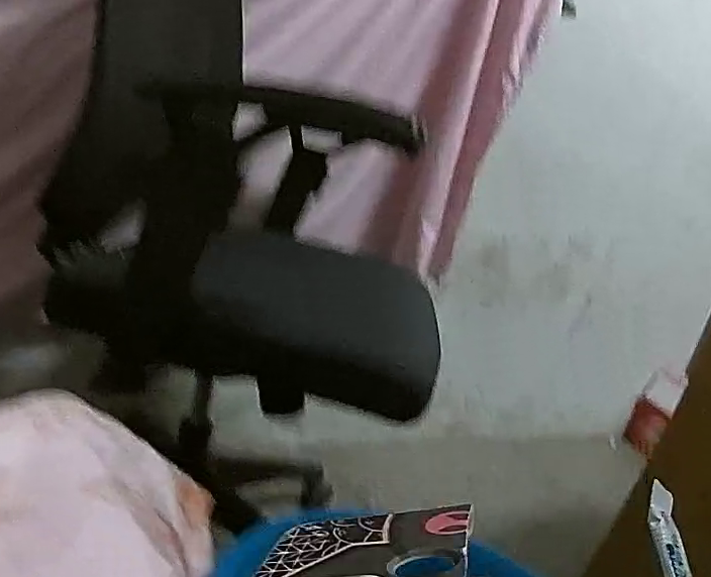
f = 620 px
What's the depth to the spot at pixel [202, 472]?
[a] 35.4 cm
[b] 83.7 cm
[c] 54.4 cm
b

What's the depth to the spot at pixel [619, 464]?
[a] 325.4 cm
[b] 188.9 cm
b

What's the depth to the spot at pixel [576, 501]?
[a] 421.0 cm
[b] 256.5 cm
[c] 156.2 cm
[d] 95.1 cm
c

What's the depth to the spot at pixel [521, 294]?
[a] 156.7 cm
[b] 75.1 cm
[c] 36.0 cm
a

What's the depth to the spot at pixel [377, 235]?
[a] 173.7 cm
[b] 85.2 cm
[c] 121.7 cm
c

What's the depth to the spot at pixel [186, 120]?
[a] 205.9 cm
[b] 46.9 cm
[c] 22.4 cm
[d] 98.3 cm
b

